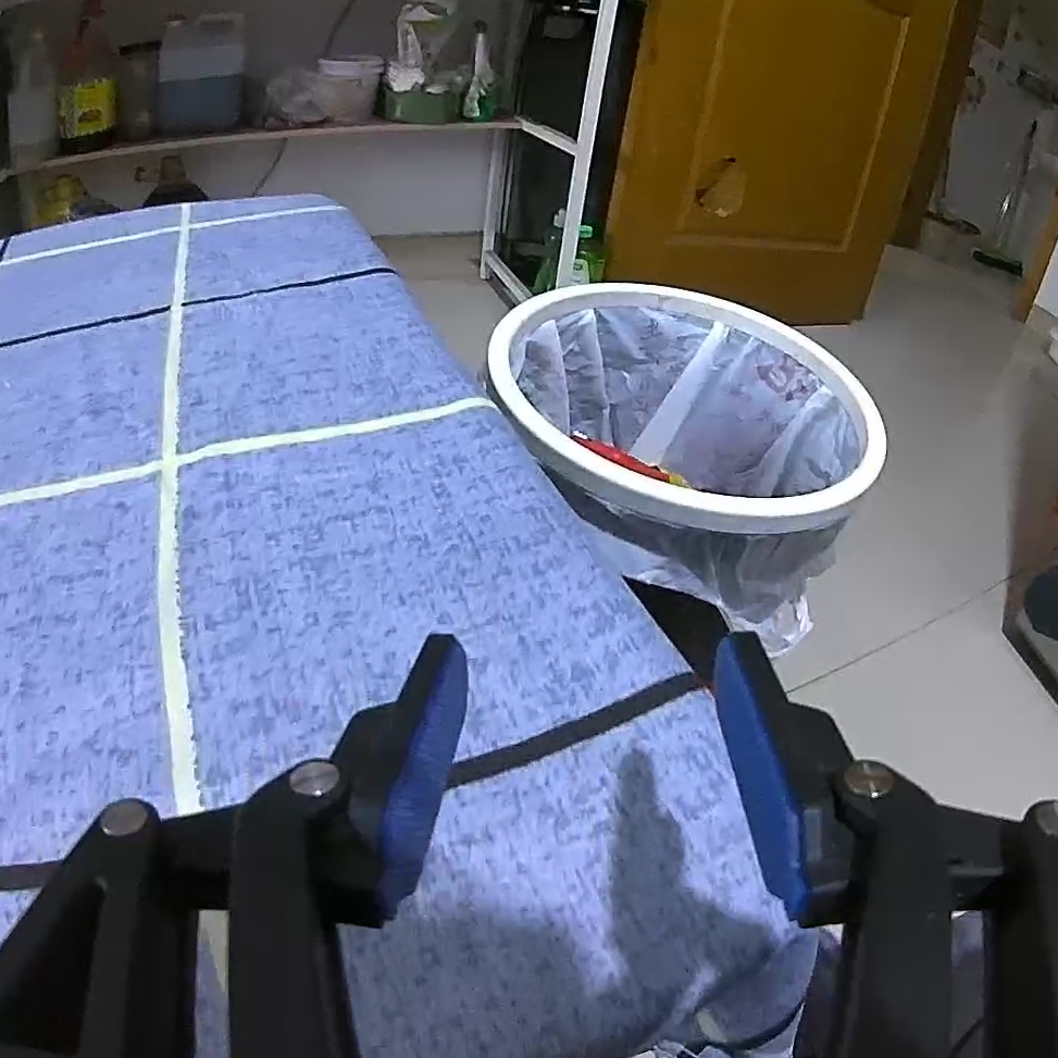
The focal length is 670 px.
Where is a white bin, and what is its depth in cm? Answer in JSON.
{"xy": [714, 393], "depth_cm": 48.6}
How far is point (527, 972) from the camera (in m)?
0.115
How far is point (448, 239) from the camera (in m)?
1.412
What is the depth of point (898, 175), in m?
1.402
